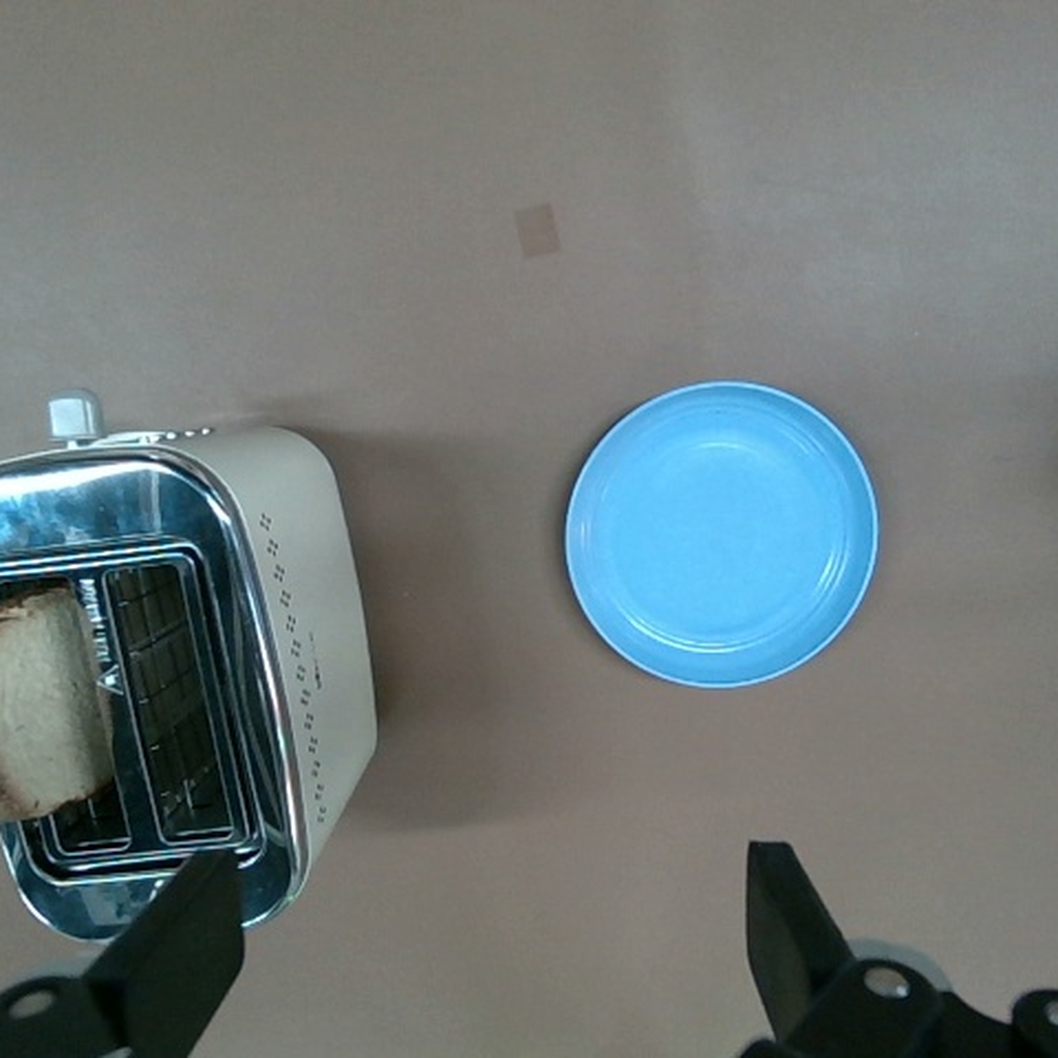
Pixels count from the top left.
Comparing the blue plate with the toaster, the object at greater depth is the blue plate.
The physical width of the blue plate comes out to 7.8 inches.
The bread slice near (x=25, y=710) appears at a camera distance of 15.0 inches.
